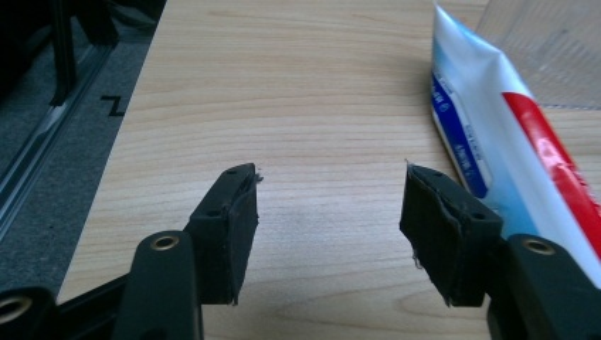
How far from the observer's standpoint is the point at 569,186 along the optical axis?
11.6cm

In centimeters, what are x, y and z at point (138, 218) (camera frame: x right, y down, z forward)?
(-7.5, 2.3, 14.2)

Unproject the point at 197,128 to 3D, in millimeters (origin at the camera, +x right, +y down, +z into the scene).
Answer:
(-58, -24, 176)

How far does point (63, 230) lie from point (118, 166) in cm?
79.9

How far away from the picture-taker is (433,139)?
0.592 feet

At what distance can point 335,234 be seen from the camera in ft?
0.47

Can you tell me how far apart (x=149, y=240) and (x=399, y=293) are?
0.345ft

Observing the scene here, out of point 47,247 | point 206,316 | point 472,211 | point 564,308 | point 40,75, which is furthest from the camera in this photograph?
point 40,75

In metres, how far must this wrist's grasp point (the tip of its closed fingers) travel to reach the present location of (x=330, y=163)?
0.06

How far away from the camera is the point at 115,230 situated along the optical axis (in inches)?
5.45

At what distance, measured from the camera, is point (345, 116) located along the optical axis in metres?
0.19

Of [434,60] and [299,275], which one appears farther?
[434,60]

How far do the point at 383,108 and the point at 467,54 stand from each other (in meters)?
0.05

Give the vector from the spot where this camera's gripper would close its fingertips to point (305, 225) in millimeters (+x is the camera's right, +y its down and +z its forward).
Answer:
(-8, 20, 33)

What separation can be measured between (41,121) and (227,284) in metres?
1.20

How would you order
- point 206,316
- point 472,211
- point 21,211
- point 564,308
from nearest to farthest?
point 564,308 → point 472,211 → point 206,316 → point 21,211

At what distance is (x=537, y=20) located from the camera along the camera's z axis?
0.571ft

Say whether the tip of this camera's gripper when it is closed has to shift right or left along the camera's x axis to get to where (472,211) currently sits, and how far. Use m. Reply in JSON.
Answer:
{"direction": "right", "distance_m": 0.030}

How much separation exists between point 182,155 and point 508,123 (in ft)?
0.53

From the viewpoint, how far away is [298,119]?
0.604 ft

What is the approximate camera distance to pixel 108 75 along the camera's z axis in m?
1.09

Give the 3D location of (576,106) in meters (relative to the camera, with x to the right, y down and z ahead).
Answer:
(0.182, -0.041, 0.201)

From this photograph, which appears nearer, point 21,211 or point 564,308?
point 564,308

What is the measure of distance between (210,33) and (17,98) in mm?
1175

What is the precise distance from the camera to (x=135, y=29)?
123.7 centimetres

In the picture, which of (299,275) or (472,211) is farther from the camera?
(299,275)

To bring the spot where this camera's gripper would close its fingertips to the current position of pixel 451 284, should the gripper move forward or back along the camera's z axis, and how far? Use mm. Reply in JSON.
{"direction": "back", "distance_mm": 38}
